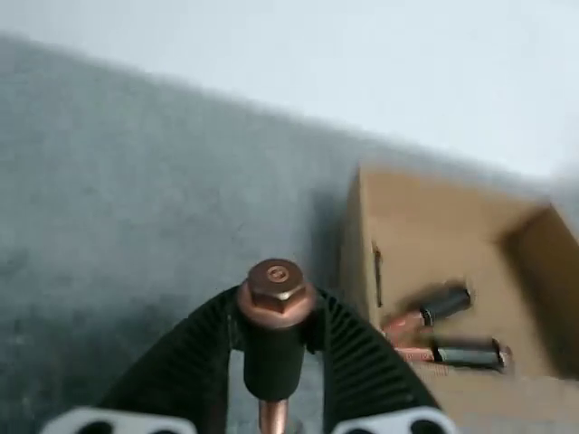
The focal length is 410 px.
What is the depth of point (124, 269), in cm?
25.5
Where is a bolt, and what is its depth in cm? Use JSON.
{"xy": [276, 284], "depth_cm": 11.1}
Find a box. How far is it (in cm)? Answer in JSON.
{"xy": [435, 231], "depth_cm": 32.5}
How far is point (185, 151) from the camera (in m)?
0.380
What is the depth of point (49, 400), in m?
0.186
